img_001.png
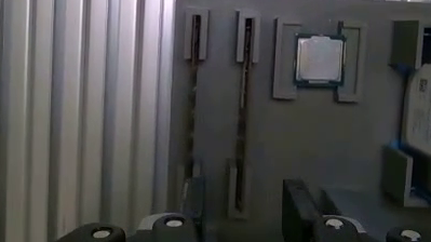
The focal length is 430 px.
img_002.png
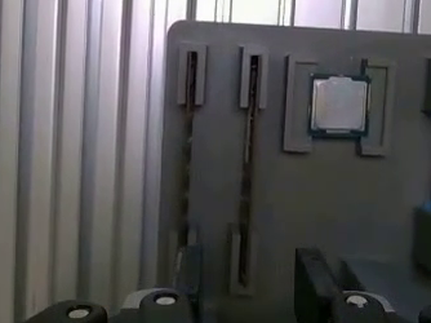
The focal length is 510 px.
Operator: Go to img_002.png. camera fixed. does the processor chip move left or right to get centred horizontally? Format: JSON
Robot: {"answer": "left"}
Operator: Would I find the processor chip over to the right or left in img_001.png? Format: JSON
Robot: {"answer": "right"}
